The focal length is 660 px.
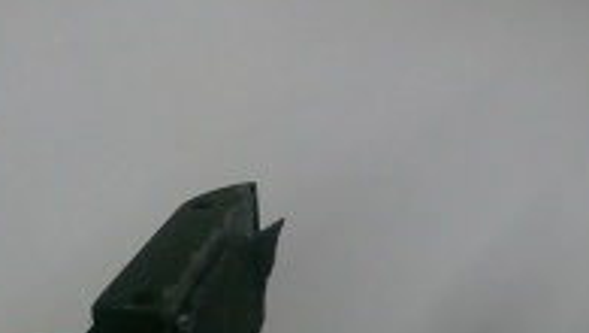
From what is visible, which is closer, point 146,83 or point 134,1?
point 146,83

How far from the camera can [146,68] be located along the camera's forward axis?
0.22 meters

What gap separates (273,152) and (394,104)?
0.137 ft

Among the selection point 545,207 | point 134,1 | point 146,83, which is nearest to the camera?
point 545,207

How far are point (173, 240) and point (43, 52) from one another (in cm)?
16.2

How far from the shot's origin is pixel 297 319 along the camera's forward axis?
170mm

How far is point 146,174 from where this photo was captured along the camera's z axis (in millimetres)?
198

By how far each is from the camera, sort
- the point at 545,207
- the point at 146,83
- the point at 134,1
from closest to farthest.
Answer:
the point at 545,207
the point at 146,83
the point at 134,1

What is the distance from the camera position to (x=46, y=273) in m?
0.18

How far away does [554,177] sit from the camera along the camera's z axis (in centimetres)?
18.9

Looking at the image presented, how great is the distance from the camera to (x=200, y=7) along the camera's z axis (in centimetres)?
23.6

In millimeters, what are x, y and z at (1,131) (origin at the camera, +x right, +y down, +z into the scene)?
(-85, -10, 210)

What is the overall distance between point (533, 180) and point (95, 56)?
0.14 m

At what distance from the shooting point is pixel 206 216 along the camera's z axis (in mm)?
92

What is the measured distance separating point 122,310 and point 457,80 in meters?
0.16

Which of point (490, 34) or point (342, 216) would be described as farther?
point (490, 34)

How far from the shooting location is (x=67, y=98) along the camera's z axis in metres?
0.22

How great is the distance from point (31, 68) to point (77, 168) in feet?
0.14

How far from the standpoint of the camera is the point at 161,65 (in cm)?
22.2

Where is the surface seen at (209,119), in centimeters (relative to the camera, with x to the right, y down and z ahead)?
(-2.5, -1.4, 20.8)

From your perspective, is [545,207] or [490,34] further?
[490,34]

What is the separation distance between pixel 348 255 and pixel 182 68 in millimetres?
86

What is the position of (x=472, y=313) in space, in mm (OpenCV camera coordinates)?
(47, 39, 167)
